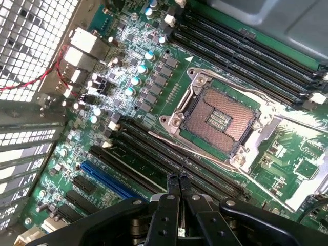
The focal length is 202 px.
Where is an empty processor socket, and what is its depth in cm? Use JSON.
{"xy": [220, 119], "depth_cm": 19.6}
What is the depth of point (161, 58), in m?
0.21
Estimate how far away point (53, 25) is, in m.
0.17
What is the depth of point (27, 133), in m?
0.18
